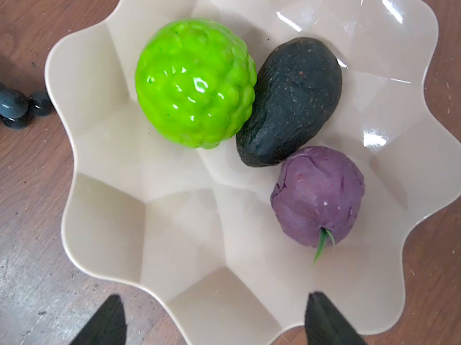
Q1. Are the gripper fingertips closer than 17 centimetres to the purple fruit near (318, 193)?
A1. yes

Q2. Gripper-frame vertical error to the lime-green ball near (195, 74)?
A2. up: 4.3 centimetres

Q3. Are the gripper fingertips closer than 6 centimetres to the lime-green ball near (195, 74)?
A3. no

